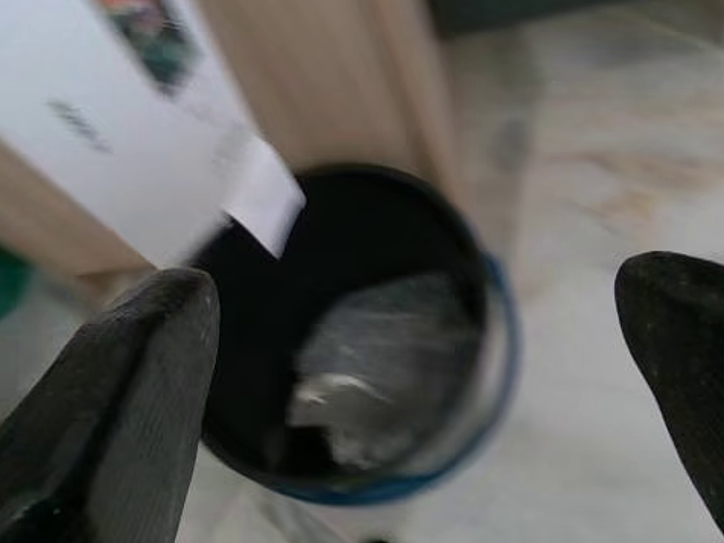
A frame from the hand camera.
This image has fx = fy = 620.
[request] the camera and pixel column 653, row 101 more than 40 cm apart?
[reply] Yep.
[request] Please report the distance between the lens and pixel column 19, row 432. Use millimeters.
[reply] About 61 mm.
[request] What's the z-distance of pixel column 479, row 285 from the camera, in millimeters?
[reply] About 468 mm.
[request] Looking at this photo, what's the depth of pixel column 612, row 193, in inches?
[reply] About 31.4 in.
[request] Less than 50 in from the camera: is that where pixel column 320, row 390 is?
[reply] Yep.
